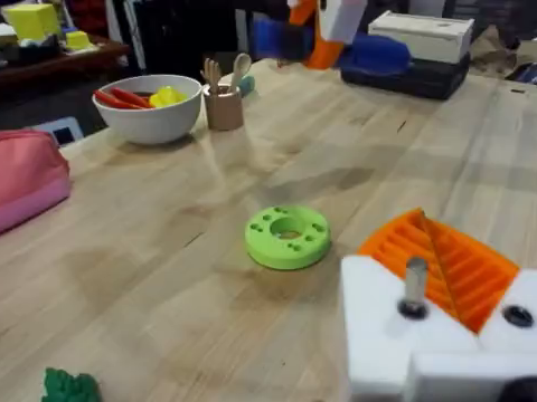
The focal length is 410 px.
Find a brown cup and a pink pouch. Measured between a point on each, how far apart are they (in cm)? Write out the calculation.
Brown cup: at (225, 107), depth ≈ 64.1 cm
Pink pouch: at (18, 168), depth ≈ 45.3 cm
Difference across the image ≈ 21.7 cm
Depth difference = 64.1 - 45.3 = 18.8 cm
Straight-line distance = √(difference across the image² + depth difference²) = √(21.7² + 18.8²) = 28.7 cm
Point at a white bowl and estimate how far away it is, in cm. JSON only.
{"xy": [150, 126], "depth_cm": 56.8}
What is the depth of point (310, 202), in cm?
49.8
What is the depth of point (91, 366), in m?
0.32
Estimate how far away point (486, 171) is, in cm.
56.8
